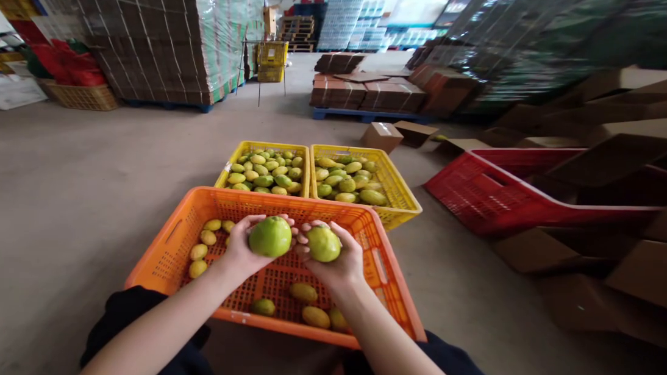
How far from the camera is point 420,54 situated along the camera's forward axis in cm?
365.0

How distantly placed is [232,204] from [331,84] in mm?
1775

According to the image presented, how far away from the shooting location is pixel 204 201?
0.63 meters

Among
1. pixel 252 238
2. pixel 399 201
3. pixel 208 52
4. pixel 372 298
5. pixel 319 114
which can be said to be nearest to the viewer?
pixel 252 238

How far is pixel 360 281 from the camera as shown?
0.30 metres

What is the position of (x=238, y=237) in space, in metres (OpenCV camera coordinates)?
(-0.130, 0.100, 0.259)

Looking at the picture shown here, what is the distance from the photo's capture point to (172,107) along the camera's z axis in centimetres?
148.0

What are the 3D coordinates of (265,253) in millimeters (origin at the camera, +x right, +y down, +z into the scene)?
(-87, 121, 256)

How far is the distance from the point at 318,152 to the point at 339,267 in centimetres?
90.1

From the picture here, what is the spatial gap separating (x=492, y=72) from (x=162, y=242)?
2.77 metres

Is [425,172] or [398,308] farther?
[425,172]

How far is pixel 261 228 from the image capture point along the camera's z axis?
0.843 ft

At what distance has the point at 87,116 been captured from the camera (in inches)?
43.79

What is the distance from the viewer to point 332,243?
28.9 centimetres

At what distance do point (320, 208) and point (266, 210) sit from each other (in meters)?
0.19

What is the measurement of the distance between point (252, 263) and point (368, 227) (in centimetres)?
48.3

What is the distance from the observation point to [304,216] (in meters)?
0.74

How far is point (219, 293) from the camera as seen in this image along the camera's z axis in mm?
222

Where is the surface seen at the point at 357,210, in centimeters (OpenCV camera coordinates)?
(6.2, 9.6, 71.6)

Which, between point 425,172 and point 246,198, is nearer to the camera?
point 246,198

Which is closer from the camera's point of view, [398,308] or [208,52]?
[398,308]

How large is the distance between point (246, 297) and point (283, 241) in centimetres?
55.4

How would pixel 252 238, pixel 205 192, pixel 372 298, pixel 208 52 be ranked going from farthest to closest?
1. pixel 208 52
2. pixel 205 192
3. pixel 372 298
4. pixel 252 238
